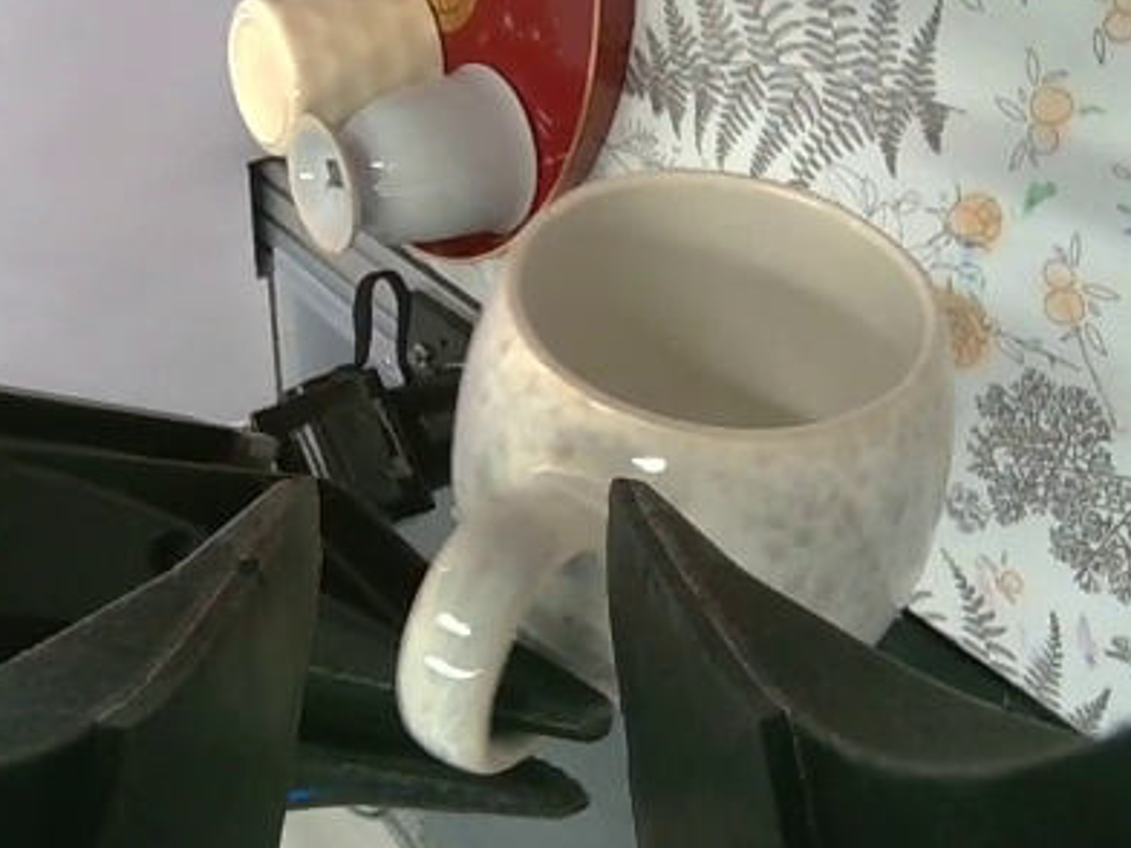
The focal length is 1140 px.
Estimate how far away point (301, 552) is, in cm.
13.4
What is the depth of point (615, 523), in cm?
13.6
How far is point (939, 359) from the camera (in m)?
0.190
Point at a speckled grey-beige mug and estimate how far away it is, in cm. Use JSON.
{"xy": [716, 338], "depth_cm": 24.0}
